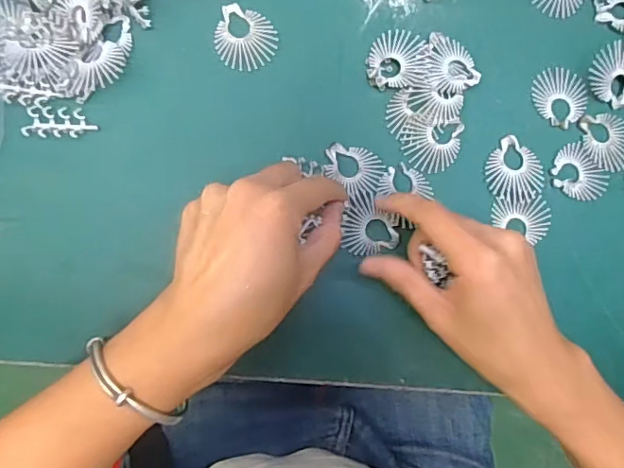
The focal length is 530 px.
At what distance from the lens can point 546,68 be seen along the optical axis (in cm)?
36.5

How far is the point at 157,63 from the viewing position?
34.9 centimetres

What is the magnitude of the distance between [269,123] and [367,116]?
2.58 inches

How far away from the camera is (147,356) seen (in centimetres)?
26.7

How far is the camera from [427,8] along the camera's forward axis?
36.2 centimetres

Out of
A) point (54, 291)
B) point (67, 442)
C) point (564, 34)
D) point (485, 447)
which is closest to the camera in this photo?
point (67, 442)

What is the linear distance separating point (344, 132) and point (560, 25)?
17.8cm

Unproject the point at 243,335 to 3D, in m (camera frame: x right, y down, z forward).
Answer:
(-0.032, 0.048, 0.263)

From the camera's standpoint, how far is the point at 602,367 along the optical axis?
34.9cm

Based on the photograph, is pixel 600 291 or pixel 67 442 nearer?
pixel 67 442

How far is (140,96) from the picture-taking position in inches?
13.67

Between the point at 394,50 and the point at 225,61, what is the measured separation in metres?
0.11

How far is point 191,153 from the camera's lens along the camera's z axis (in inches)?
13.92

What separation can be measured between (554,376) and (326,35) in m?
0.25

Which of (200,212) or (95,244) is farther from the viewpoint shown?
(95,244)

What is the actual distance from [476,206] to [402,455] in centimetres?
21.8

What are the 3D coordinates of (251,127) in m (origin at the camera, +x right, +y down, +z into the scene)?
(-0.040, -0.073, 0.358)

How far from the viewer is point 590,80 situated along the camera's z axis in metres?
0.36

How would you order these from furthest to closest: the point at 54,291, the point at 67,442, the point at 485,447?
the point at 485,447, the point at 54,291, the point at 67,442

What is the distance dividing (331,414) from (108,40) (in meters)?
0.33

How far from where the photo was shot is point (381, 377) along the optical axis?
34.7 cm

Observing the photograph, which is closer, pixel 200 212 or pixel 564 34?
pixel 200 212

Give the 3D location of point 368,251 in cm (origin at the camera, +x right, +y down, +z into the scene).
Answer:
(3.7, 1.1, 34.6)
